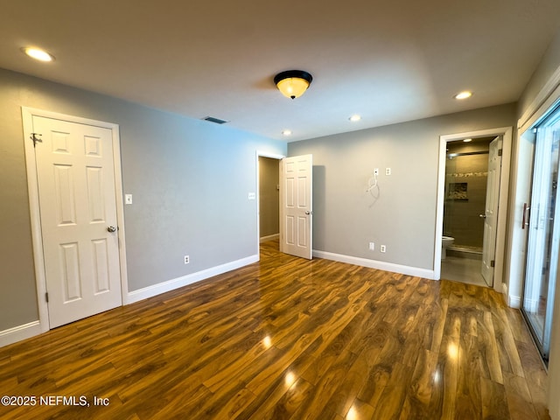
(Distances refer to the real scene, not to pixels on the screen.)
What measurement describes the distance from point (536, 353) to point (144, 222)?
4012mm

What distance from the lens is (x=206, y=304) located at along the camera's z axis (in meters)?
2.78

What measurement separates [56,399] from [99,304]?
122 cm

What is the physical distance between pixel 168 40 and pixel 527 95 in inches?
130

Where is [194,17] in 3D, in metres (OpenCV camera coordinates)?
(-0.52, -1.18, 1.45)

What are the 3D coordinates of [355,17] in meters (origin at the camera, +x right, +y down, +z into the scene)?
(0.47, -1.19, 1.45)

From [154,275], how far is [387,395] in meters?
2.79

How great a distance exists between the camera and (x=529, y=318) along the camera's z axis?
232 centimetres

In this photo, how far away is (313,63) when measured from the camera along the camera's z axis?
196 cm

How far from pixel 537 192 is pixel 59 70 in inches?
180

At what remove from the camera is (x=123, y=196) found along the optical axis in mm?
2736

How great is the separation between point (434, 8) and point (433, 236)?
294cm

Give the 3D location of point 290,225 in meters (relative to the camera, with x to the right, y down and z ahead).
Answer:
(0.21, 0.32, 4.95)

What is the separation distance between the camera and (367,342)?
2.06 m

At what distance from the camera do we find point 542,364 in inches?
69.8

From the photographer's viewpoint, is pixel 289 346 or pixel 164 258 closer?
pixel 289 346

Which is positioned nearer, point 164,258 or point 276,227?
point 164,258

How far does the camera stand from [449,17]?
1.46m

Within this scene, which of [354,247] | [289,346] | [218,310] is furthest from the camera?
[354,247]

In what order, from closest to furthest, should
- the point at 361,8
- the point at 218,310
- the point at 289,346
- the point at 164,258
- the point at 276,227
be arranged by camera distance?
the point at 361,8
the point at 289,346
the point at 218,310
the point at 164,258
the point at 276,227

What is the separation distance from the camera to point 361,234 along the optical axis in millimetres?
4172

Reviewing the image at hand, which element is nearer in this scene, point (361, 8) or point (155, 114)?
point (361, 8)

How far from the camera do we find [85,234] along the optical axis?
2.49m
